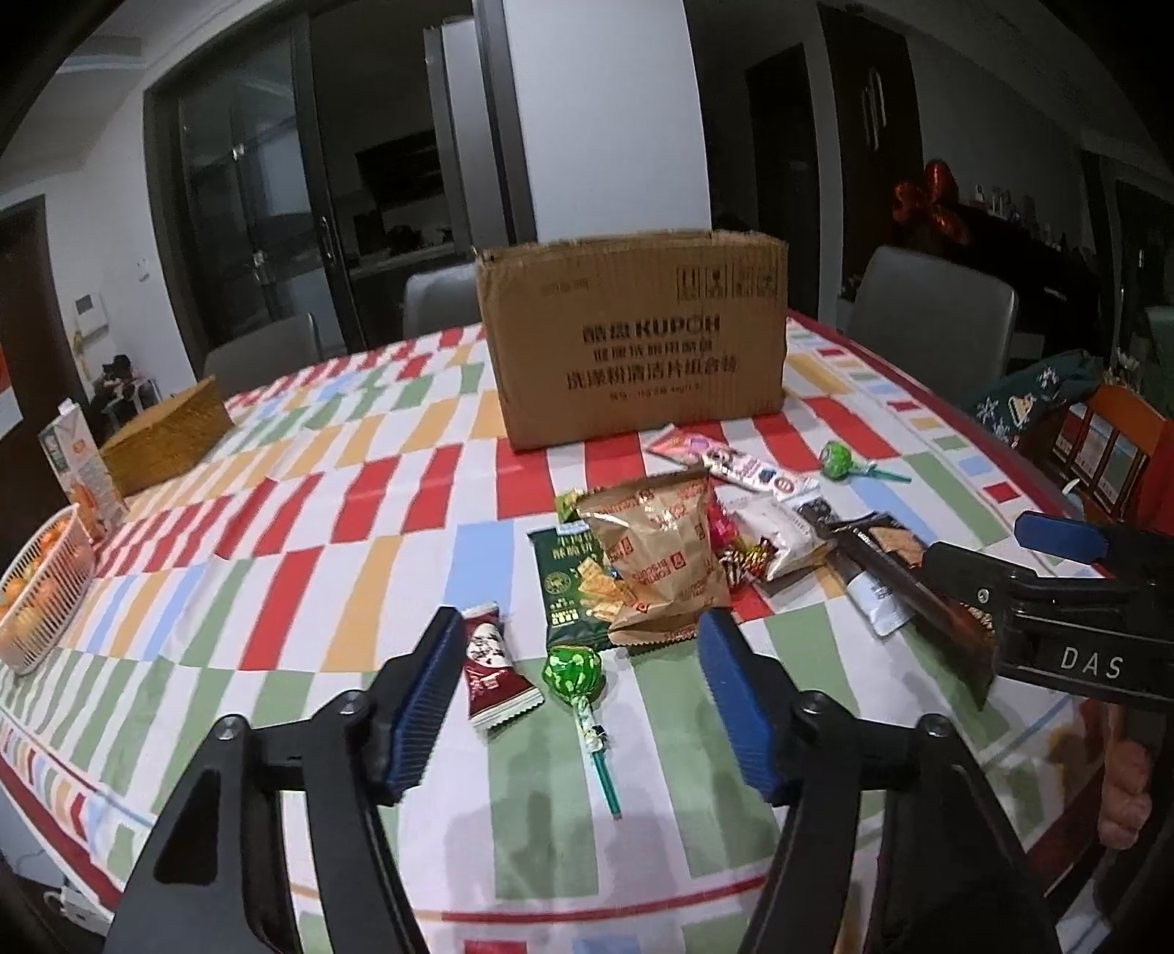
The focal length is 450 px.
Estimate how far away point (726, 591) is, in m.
0.207
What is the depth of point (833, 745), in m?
0.060
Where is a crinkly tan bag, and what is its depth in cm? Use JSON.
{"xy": [650, 525], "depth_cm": 19.3}
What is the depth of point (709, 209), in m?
1.261
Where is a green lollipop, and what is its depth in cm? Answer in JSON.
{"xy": [572, 671], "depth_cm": 17.7}
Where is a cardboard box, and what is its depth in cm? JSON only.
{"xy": [633, 332], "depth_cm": 30.8}
